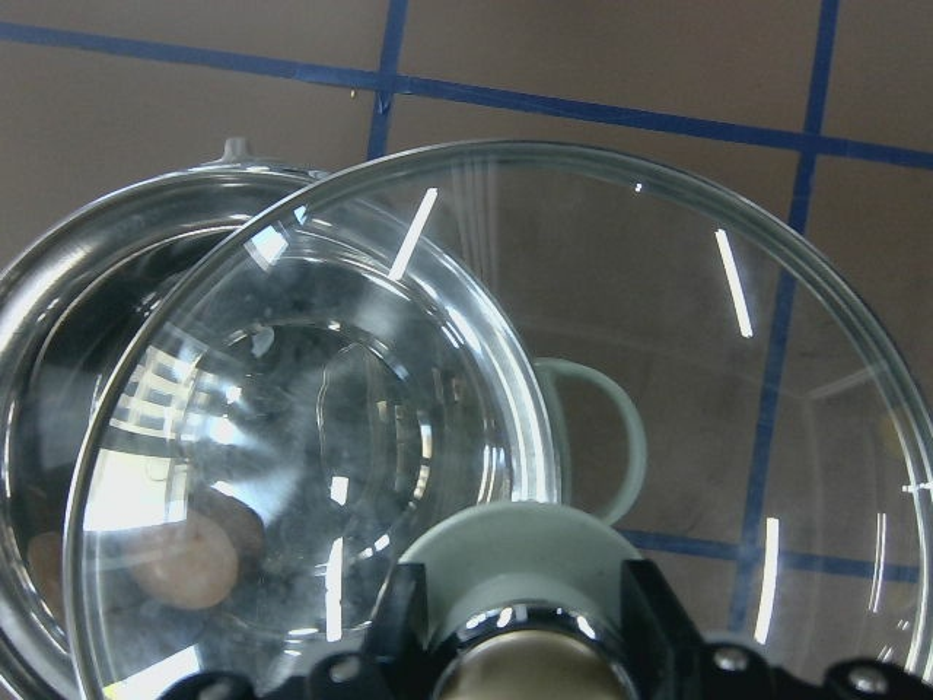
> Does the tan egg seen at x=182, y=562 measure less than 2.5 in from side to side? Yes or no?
Yes
